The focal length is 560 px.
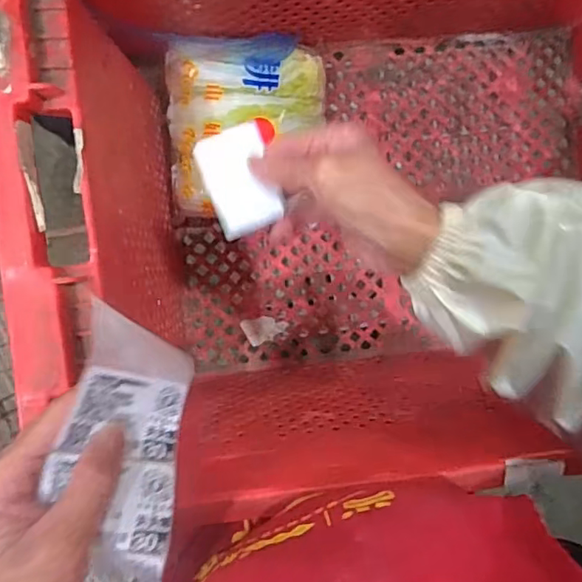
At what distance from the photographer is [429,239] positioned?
297 mm

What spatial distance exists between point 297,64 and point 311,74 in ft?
0.056

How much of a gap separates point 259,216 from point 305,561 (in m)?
0.204

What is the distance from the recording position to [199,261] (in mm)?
632

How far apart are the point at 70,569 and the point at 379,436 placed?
0.246 m

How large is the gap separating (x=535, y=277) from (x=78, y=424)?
22.7 cm

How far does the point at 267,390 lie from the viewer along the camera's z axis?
563mm

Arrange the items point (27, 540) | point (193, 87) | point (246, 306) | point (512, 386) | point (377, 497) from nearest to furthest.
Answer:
point (27, 540)
point (377, 497)
point (512, 386)
point (193, 87)
point (246, 306)

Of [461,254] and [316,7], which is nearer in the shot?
[461,254]

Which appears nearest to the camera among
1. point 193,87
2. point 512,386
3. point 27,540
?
point 27,540

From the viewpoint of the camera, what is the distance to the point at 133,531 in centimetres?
25.2

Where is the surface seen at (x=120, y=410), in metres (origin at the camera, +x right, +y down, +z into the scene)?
(-0.081, 0.057, 0.265)

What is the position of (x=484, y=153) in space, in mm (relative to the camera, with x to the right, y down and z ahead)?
(237, -168, 679)

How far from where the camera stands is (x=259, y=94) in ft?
1.826

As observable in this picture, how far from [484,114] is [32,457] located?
24.54 inches

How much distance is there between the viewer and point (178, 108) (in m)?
0.556

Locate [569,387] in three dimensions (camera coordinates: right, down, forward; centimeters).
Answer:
(14.7, 5.1, 29.3)

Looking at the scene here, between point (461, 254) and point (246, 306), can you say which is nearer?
point (461, 254)

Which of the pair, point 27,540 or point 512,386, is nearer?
point 27,540

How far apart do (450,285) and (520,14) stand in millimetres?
494

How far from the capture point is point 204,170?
344mm

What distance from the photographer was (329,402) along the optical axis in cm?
50.6

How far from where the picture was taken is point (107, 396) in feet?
0.840
